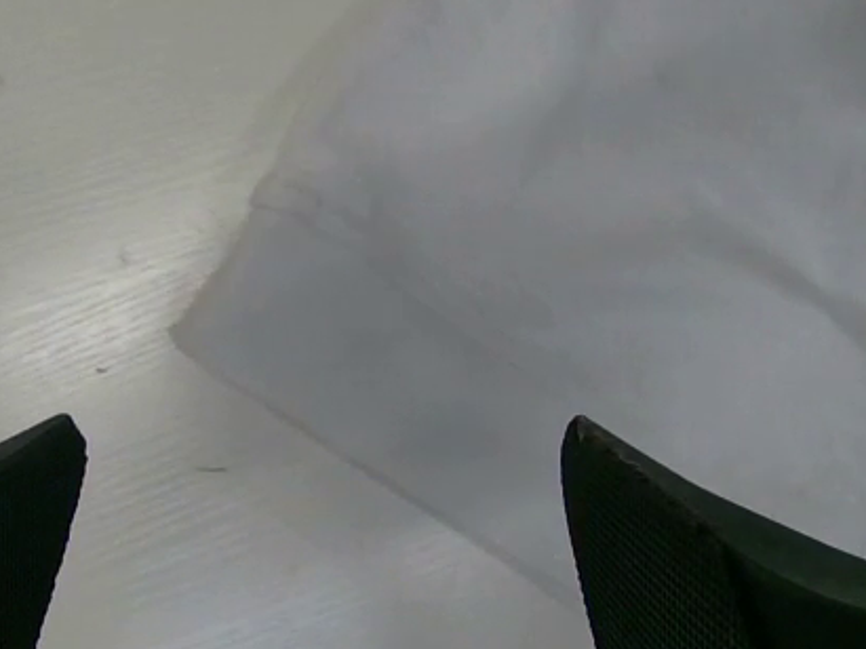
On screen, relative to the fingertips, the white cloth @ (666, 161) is higher.
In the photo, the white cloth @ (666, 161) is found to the right of the gripper.
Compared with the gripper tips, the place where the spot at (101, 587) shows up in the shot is lower.
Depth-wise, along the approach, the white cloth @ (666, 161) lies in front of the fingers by 186 mm.
